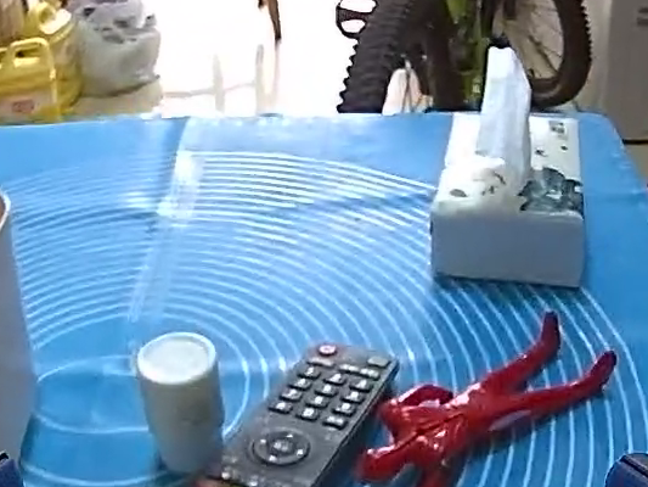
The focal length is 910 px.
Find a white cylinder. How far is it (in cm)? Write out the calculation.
Pixel: (180, 397)
Opposite edges: (145, 414), (221, 394)
Size in the image = √((221 - 145)² + (414 - 394)²) = 79 px
True size ≈ 3.6 cm
Depth = focal length · true size / size in the image = 910 · 3.6 / 79 = 41.5 cm
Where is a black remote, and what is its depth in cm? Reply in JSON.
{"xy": [289, 449], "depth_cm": 39.9}
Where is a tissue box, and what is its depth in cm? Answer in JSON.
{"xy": [508, 219], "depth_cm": 52.1}
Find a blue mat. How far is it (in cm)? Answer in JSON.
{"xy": [332, 200], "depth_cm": 64.2}
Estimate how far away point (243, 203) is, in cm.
64.1
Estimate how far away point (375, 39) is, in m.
0.870
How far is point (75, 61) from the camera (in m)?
1.919
